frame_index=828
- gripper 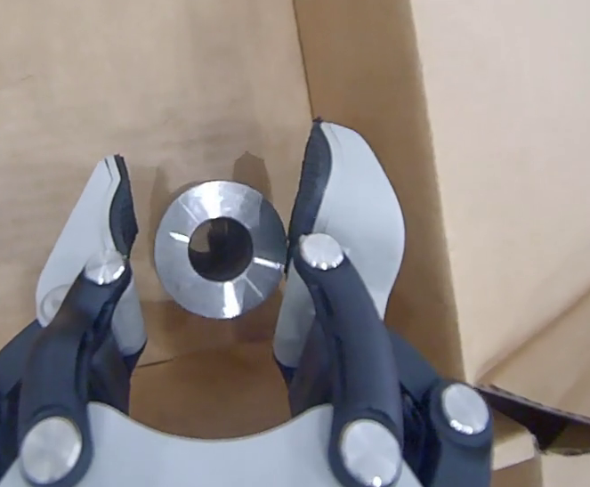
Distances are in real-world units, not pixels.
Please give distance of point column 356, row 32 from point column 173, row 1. Approximately 7.4 centimetres.
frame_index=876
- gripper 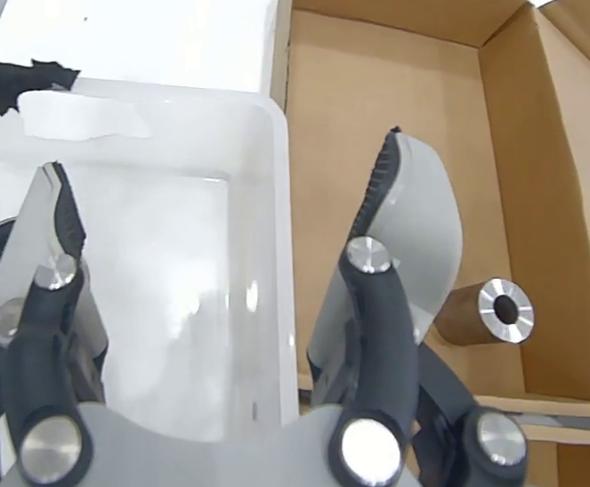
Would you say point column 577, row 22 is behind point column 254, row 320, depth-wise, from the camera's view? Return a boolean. True
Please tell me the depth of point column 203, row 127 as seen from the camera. Approximately 24.9 centimetres.
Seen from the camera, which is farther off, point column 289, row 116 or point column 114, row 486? Point column 289, row 116.
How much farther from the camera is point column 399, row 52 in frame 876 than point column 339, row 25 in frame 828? 24.9 centimetres.
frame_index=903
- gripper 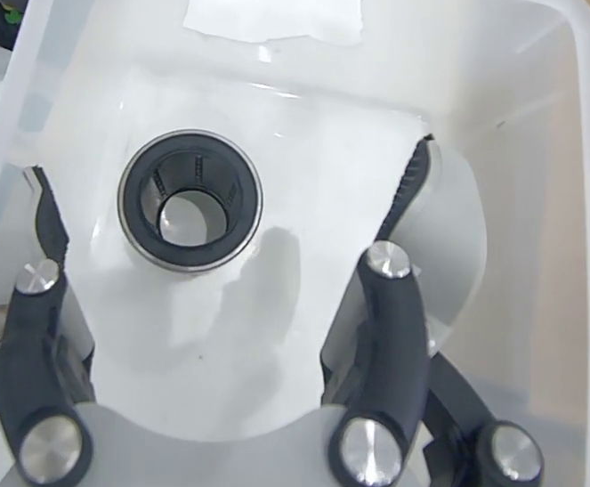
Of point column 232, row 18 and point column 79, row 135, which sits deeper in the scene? Point column 79, row 135.
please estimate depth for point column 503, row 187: Approximately 18.7 centimetres.
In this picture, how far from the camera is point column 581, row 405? Approximately 13.9 centimetres.
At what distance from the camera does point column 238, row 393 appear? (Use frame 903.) Approximately 21.5 centimetres.
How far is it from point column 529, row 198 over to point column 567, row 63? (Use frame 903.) Approximately 5.1 centimetres.
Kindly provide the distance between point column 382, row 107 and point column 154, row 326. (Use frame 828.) Approximately 11.7 centimetres.
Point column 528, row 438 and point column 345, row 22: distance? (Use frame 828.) Approximately 13.8 centimetres.
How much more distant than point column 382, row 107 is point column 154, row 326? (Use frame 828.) Approximately 3.7 centimetres.
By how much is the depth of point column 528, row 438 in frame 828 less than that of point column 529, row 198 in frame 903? 3.1 centimetres.
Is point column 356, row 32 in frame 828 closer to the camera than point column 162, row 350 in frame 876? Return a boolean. True
